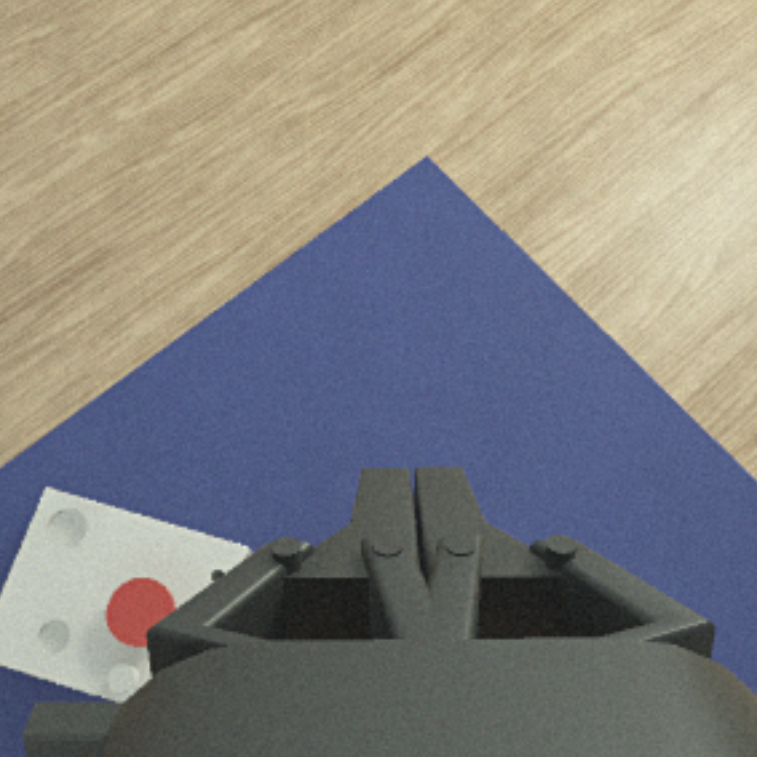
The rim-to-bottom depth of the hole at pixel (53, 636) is 0.2 inches.
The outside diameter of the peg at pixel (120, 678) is 0.5 inches.
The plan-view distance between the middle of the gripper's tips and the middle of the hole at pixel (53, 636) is 6.8 inches.
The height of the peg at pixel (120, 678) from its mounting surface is 0.4 inches.
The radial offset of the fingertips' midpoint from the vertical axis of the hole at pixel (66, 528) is 7.2 inches.
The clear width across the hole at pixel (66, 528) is 0.9 inches.
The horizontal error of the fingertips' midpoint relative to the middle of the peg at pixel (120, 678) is 5.3 inches.
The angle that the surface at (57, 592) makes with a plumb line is 90 deg.
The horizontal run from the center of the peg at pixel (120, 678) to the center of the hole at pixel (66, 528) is 3.5 inches.
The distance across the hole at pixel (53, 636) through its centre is 0.7 inches.
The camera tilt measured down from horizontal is 71 deg.
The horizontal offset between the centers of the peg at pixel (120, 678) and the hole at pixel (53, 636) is 1.8 inches.
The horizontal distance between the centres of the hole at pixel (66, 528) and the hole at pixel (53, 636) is 2.3 inches.
